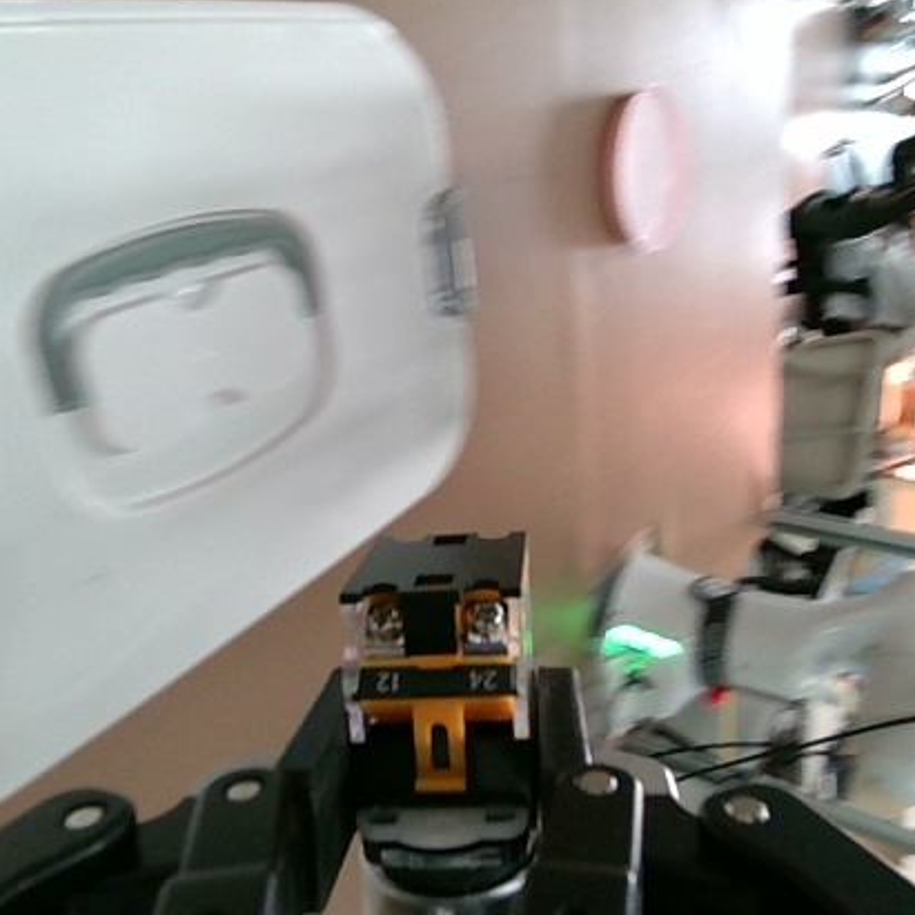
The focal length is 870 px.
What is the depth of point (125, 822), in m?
0.109
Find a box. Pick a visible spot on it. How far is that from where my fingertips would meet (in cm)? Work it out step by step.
Where the fingertips would meet: at (451, 716), depth ≈ 16.4 cm
Box: at (56, 582), depth ≈ 27.7 cm
Forward = object depth - fingertip depth = 27.7 - 16.4 = 11.3 cm
Right of the fingertips ≈ -13.5 cm
Down from the fingertips ≈ 0.0 cm
Distance = sqrt(forward^2 + right^2 + down^2) = sqrt(11.3^2 + (-13.5)^2 + 0.0^2) = 17.6 cm
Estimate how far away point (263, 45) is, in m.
0.324
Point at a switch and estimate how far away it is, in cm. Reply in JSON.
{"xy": [435, 657], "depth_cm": 13.6}
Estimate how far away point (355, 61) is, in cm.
36.4
